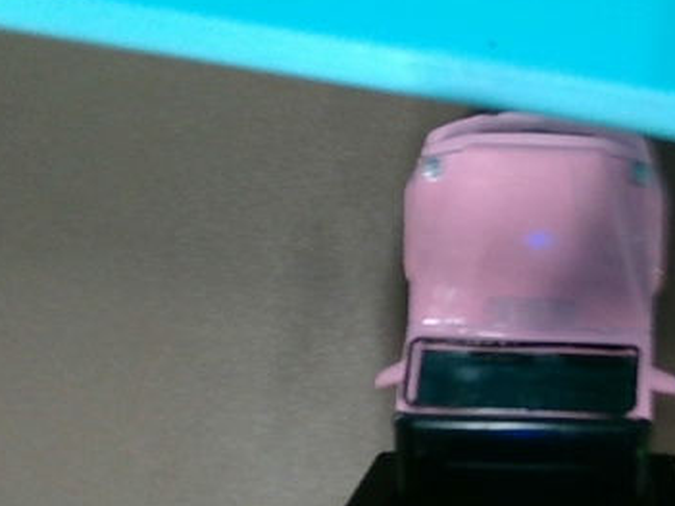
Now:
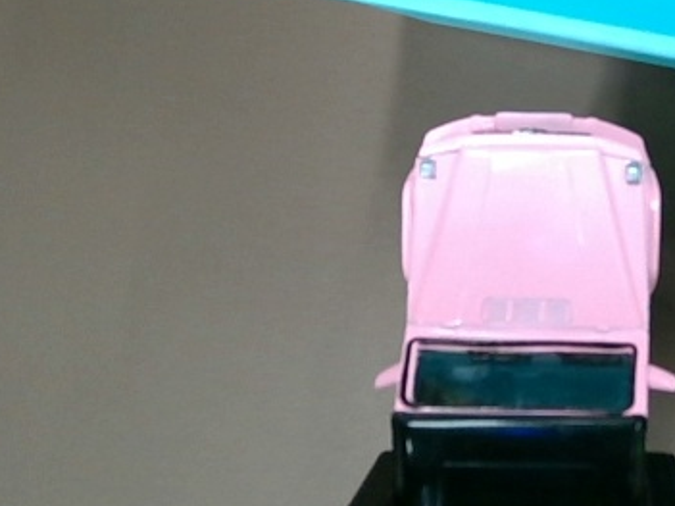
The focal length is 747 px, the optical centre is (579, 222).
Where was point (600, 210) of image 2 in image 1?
moved
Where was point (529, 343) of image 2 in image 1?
moved
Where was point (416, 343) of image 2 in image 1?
moved
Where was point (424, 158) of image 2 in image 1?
moved
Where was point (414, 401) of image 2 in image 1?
moved
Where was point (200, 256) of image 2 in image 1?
out of view
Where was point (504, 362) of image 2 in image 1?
moved
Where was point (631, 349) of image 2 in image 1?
moved
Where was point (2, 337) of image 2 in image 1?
out of view
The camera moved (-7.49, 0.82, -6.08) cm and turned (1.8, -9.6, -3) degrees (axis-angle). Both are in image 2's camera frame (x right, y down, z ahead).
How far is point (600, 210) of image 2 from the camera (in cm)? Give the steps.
In image 1: it moved, so can't triangulate
Depth ≈ 14.3 cm
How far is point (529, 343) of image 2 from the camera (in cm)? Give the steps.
In image 1: it moved, so can't triangulate
Depth ≈ 13.7 cm
